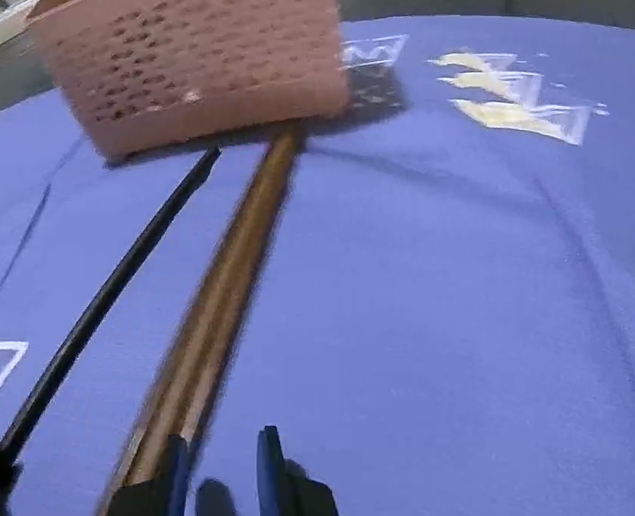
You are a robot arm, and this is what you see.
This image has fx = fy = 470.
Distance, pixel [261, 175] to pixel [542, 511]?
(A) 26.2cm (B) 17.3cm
(B)

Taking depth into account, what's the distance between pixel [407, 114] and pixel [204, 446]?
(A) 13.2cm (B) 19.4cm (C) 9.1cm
(B)

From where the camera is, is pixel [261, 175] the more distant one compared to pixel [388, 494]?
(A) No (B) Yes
(B)

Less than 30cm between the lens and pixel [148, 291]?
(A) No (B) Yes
(B)

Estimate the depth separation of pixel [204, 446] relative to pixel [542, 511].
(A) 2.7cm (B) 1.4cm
(A)

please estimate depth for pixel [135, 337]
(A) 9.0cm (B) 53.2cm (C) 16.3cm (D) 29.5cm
(C)

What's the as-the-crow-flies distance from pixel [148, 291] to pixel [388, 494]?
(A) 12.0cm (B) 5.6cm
(A)

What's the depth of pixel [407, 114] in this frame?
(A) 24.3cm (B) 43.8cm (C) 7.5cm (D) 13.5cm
(A)

